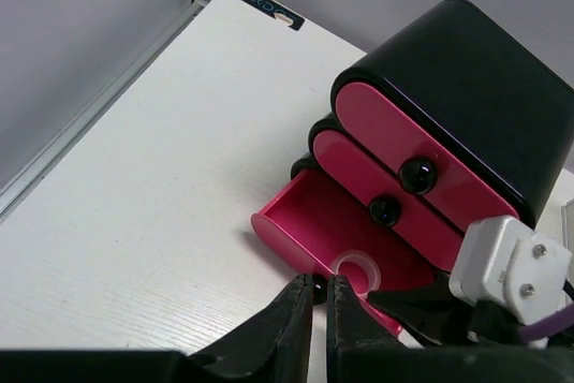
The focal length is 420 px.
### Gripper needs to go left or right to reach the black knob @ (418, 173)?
right

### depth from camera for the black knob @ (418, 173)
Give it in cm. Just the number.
31.7

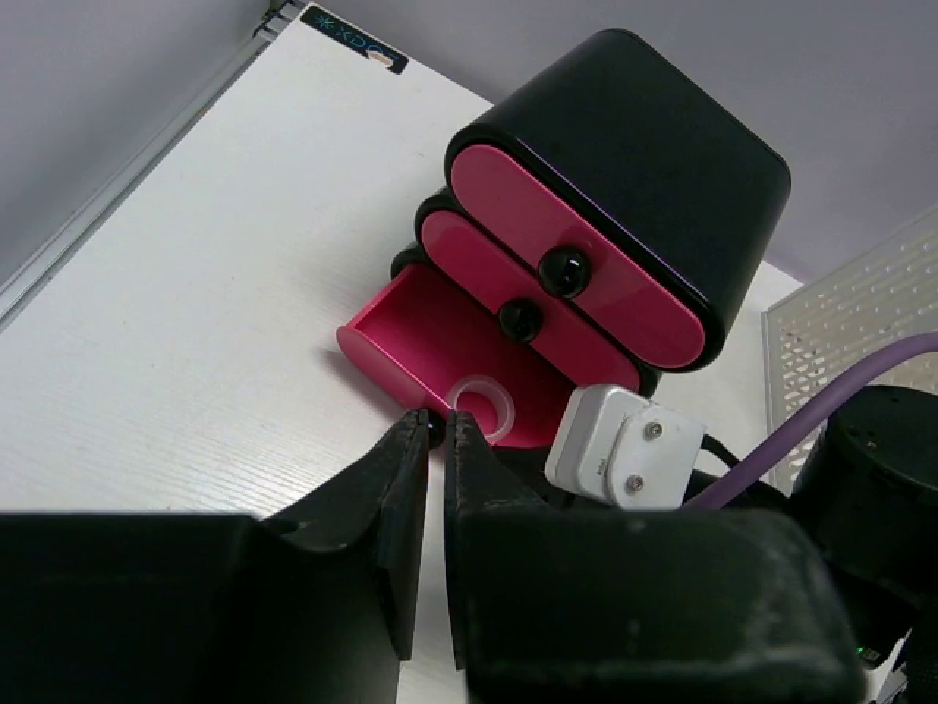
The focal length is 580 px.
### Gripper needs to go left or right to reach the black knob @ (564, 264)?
right

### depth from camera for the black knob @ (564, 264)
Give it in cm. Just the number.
31.6

